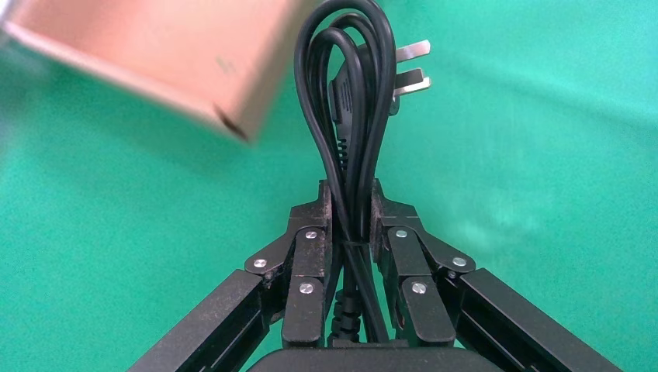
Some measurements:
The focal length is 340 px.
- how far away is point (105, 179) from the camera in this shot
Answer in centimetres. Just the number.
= 29.6
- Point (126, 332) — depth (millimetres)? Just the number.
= 272
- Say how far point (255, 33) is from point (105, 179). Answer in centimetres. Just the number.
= 18.3
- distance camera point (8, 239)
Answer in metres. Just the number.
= 0.306
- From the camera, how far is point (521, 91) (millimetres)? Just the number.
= 251
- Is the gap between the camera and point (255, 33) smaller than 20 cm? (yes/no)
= No.
